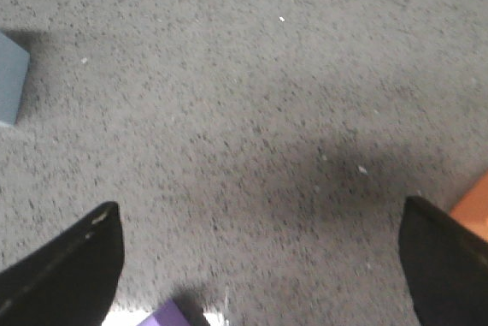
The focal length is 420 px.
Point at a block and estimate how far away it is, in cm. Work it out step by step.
Location: (8, 57)
Edges: (9, 39), (9, 125)
Apparent span = 125 - 39 = 86 px
Actual span: about 6.2 cm
Depth = focal length * actual span / apparent span = 420 * 6.2 / 86 = 30.3 cm
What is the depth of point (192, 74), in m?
0.333
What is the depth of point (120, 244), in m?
0.115
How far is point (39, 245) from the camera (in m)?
0.297
